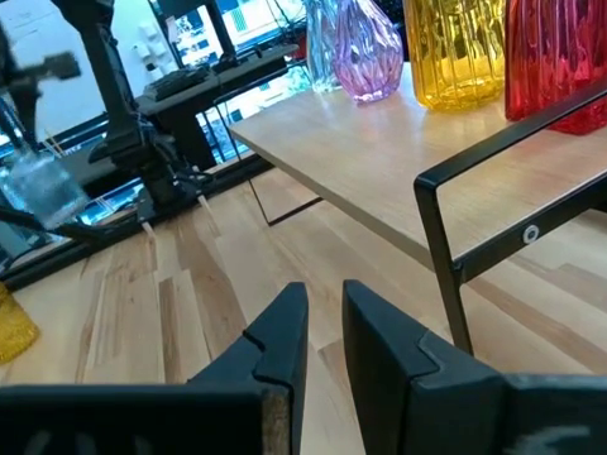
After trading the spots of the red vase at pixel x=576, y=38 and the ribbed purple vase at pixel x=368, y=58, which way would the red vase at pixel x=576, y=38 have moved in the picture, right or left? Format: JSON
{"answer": "left"}
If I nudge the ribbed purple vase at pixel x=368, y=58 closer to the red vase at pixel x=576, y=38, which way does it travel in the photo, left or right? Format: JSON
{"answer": "right"}
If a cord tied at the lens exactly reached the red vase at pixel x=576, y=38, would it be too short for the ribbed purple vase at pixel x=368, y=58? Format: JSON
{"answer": "yes"}
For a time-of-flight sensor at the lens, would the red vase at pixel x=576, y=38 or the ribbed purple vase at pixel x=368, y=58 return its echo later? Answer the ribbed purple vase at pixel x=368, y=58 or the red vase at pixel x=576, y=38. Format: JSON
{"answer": "the ribbed purple vase"}
